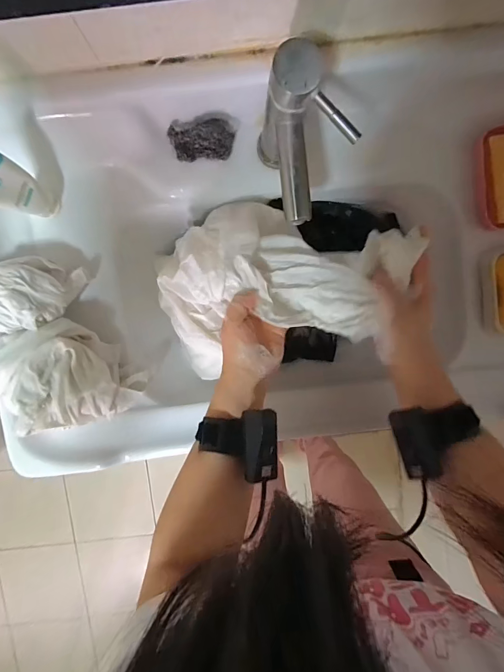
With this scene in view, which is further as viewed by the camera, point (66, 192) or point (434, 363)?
point (66, 192)

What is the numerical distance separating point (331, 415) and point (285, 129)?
1.327 feet

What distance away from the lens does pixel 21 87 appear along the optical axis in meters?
0.376

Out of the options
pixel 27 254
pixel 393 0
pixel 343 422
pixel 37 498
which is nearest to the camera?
pixel 393 0

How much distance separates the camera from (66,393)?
1.382ft

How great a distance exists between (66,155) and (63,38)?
0.398ft

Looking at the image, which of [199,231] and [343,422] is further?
[343,422]

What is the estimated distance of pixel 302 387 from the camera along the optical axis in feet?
1.866

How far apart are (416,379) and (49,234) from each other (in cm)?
50.4

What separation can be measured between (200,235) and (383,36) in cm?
29.6

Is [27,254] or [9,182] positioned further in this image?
[27,254]

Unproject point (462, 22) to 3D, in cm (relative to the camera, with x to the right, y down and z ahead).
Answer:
(23.0, -34.3, 38.5)

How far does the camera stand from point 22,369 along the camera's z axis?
40.9 cm

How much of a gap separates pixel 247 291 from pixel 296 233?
0.157 m

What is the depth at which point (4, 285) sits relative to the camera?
0.407 meters

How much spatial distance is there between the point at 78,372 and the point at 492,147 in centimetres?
59.8

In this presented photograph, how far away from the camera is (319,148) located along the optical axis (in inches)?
18.64

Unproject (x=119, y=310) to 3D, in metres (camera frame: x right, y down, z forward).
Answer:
(-0.189, -0.037, 0.502)

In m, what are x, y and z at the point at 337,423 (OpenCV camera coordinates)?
(0.136, 0.139, 0.560)

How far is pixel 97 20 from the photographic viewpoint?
1.071ft

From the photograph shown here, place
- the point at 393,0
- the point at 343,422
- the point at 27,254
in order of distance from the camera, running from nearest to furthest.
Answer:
the point at 393,0 < the point at 27,254 < the point at 343,422

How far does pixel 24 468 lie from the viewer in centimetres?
46.6

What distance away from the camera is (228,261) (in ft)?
1.351
